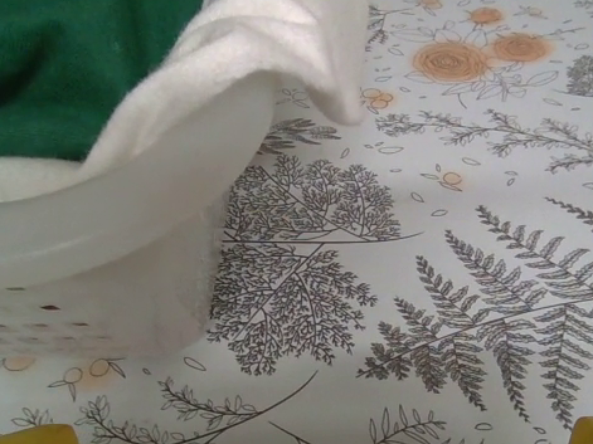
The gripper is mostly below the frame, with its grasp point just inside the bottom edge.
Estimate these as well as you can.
Is the gripper pointing at the white cloth at column 272, row 24 tightly enough, meaning within 5 centimetres?
a) Yes
b) No
b

Figure out the three-component gripper-frame offset to the dark green t-shirt at column 33, row 49.
a) 5.8 centimetres right, 6.8 centimetres up, 3.7 centimetres forward
b) 5.8 centimetres left, 6.8 centimetres up, 3.7 centimetres forward
c) 5.8 centimetres left, 6.8 centimetres down, 3.7 centimetres forward
d) 5.8 centimetres right, 6.8 centimetres down, 3.7 centimetres forward
b

In a straight line, how far is the white basket at column 96, row 232 from the fingertips?
a) 9.7 centimetres
b) 16.5 centimetres
c) 5.6 centimetres
c

Along the direction of approach, how far does the white cloth at column 272, row 24 lie ahead of the tips?
a) 3.6 centimetres
b) 2.0 centimetres
b

